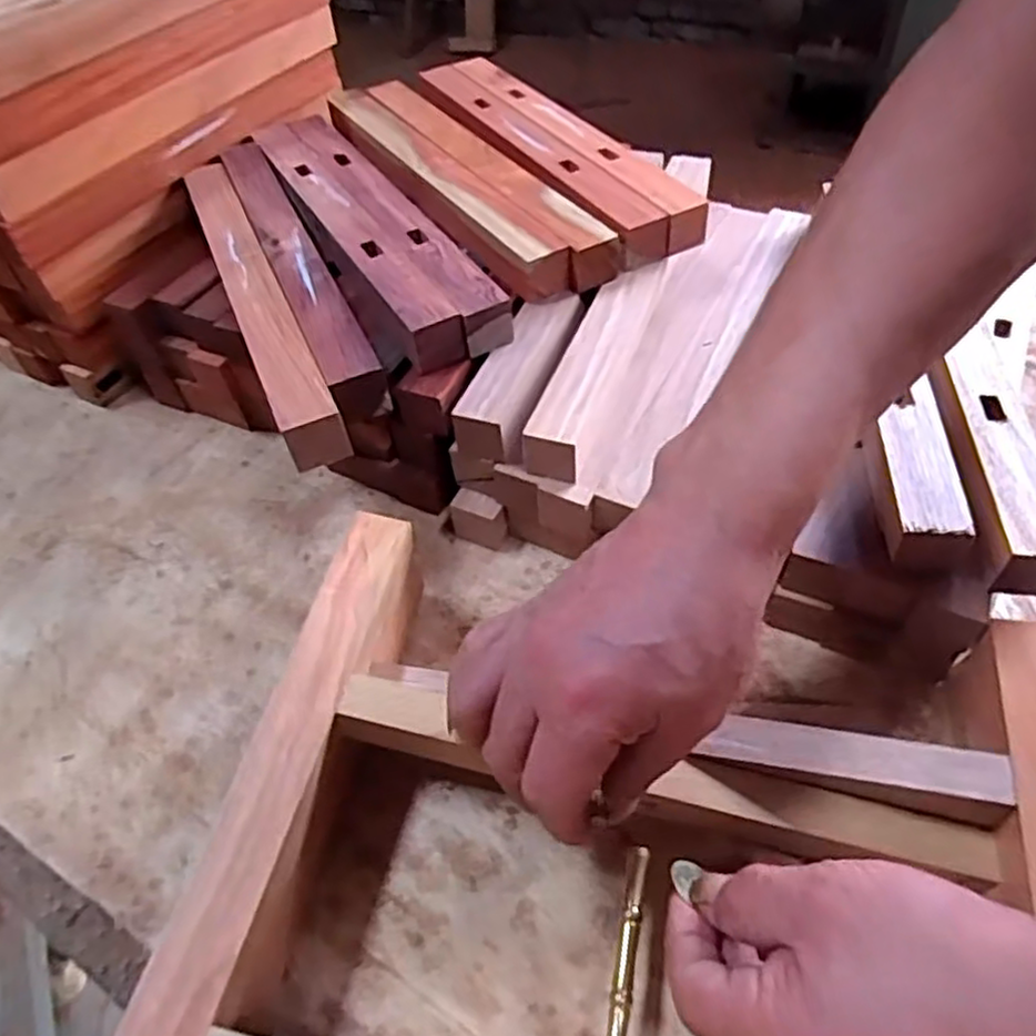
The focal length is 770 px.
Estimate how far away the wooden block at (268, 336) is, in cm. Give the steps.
Edge pixels: (190, 171), (330, 465)
True span ~ 20.5 cm
Span in pixels = sqrt((330 - 190)**2 + (465 - 171)**2) = 326 px
Distance = focal length * true span / span in pixels = 770 * 20.5 / 326 = 48.4 cm
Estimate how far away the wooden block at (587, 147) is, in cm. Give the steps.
Edge pixels: (481, 58), (697, 245)
True span ~ 21.6 cm
Span in pixels = sqrt((697 - 481)**2 + (245 - 58)**2) = 286 px
Distance = focal length * true span / span in pixels = 770 * 21.6 / 286 = 58.2 cm
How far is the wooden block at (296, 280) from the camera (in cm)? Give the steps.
Edge pixels: (239, 145), (373, 416)
True span ~ 19.7 cm
Span in pixels = sqrt((373 - 239)**2 + (416 - 145)**2) = 302 px
Distance = focal length * true span / span in pixels = 770 * 19.7 / 302 = 50.2 cm
